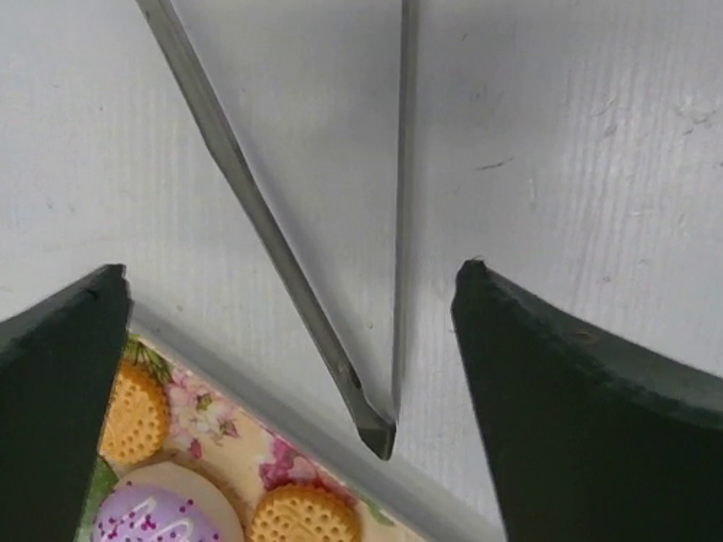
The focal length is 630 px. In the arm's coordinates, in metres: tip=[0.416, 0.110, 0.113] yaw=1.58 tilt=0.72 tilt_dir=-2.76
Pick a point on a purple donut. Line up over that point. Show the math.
Purple donut: pixel (148, 513)
Going straight down, the gripper lands at: (369, 194)
Error right in the image ~ -0.084 m
Error up in the image ~ -0.137 m
Image right, in the arm's axes = (cos(yaw), sin(yaw)) = (cos(1.58), sin(1.58)) = (-0.009, 1.000)
Image up, in the arm's axes = (-sin(yaw), cos(yaw)) = (-1.000, -0.009)
Move = error right * image right + error up * image up = -0.084 * (-0.009, 1.000) + (-0.137) * (-1.000, -0.009) = (0.138, -0.083) m
Target = tip + move = (0.416, 0.110) + (0.138, -0.083) = (0.554, 0.027) m
Length of the move = sqrt(0.138**2 + (-0.083)**2) = 0.161 m
Lined up to begin with (within 0.02 m)? 0.161 >= 0.02, so no
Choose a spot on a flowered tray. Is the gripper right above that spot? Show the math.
Flowered tray: pixel (220, 441)
Going straight down, the gripper lands at: (369, 194)
Error right in the image ~ -0.064 m
Error up in the image ~ -0.117 m
Image right, in the arm's axes = (cos(yaw), sin(yaw)) = (cos(1.58), sin(1.58)) = (-0.009, 1.000)
Image up, in the arm's axes = (-sin(yaw), cos(yaw)) = (-1.000, -0.009)
Move = error right * image right + error up * image up = -0.064 * (-0.009, 1.000) + (-0.117) * (-1.000, -0.009) = (0.118, -0.063) m
Target = tip + move = (0.416, 0.110) + (0.118, -0.063) = (0.534, 0.047) m
Length of the move = sqrt(0.118**2 + (-0.063)**2) = 0.134 m
Lined up (within 0.02 m)? 0.134 >= 0.02, so no
